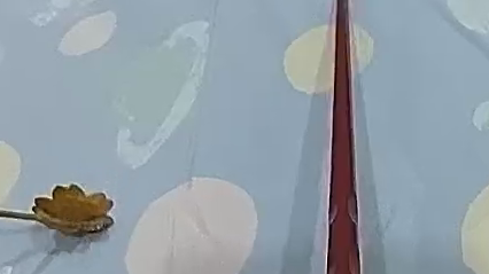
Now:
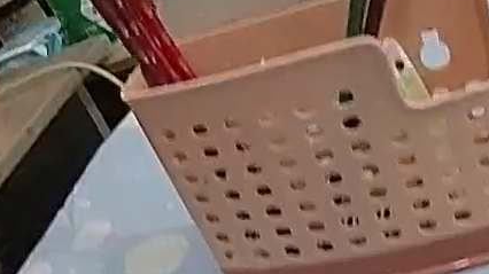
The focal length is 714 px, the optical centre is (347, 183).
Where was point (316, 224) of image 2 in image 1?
out of view
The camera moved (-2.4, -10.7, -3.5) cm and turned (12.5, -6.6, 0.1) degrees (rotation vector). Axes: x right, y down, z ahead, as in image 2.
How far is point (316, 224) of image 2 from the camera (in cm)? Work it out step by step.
In image 1: out of view, so can't triangulate
Depth by eye ≈ 37.8 cm
